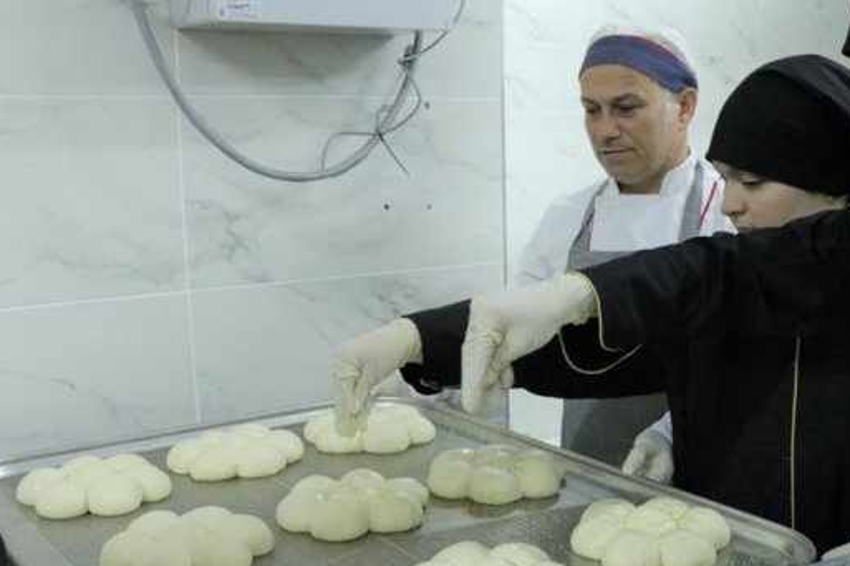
In the real scene, the person in background at (628,197) and the black cap at (799,128) are separated by 1.7 feet, point to point.
The distance from the camera to the black cap at (799,128) is 7.3 feet.
The distance from the camera to the surface at (45,212) is 8.1 feet.
